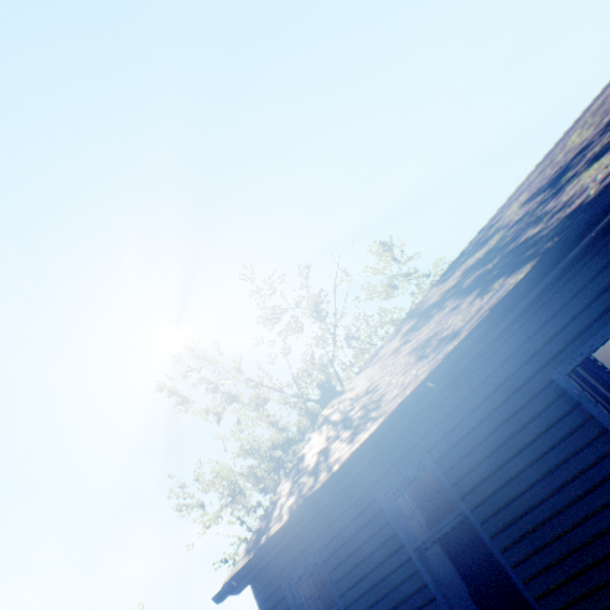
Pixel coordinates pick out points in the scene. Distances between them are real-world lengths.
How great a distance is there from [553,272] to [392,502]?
341 inches

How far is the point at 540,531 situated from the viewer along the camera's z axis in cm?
519

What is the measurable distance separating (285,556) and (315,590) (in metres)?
0.69

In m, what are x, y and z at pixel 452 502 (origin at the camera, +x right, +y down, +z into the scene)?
(1.84, 2.57, 6.25)

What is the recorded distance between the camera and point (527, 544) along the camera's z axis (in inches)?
206

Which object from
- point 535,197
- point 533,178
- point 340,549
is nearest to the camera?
point 340,549

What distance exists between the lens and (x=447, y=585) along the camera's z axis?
35.7ft

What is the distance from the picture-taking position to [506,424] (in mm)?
5668

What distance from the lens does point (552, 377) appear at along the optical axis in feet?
17.8

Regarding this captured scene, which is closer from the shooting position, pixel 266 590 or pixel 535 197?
pixel 266 590

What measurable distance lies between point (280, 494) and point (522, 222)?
691cm

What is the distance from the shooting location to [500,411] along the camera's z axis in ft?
18.9

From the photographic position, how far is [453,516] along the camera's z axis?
5.84 metres

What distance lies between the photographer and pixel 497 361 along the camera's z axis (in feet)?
19.4

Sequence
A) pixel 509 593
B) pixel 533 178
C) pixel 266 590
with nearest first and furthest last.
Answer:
pixel 509 593 < pixel 266 590 < pixel 533 178

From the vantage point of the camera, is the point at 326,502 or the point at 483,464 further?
the point at 326,502

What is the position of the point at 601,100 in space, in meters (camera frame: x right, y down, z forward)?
(5.53, -3.86, 10.11)

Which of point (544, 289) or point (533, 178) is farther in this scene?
point (533, 178)

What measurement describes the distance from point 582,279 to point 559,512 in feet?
8.01

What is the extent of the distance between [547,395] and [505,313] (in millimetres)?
980

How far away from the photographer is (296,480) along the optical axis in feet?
30.8

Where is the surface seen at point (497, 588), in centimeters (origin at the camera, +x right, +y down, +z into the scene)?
(220, 333, 567)

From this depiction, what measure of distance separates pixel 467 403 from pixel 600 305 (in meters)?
1.75
